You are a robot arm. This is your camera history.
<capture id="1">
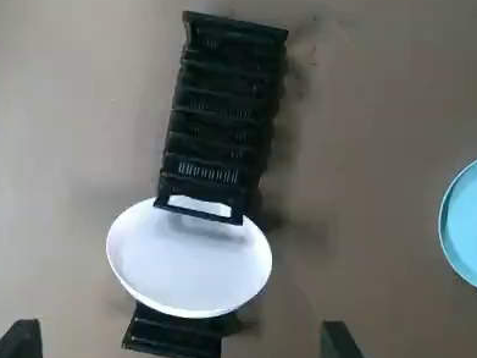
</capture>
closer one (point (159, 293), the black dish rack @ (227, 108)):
point (159, 293)
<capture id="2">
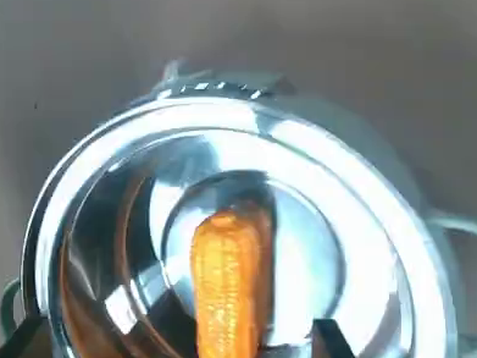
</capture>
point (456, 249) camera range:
34.5 cm
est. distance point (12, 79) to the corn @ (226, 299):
28.0 cm
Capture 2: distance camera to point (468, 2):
31.2 cm
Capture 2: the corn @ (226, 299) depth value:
29.8 cm
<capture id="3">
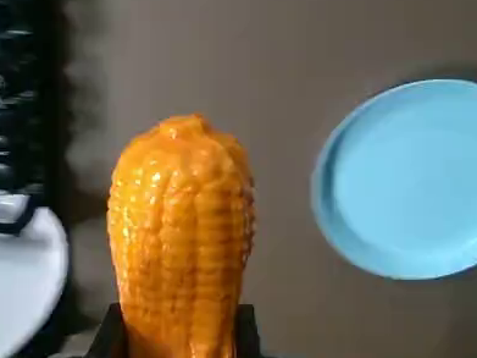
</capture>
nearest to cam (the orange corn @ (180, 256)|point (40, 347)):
the orange corn @ (180, 256)
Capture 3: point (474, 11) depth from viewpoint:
36.6 cm
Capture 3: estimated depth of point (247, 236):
14.2 cm
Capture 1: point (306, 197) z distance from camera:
61.8 cm
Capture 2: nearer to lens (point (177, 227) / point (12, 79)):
point (177, 227)
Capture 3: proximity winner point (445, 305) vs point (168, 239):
point (168, 239)
